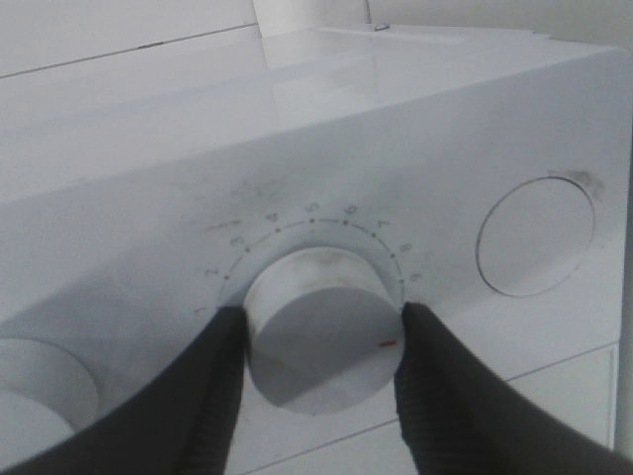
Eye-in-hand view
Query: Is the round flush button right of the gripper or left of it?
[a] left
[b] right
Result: b
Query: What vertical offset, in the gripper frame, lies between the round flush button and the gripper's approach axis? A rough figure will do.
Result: 20 mm up
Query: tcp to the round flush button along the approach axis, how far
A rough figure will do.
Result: 20 mm
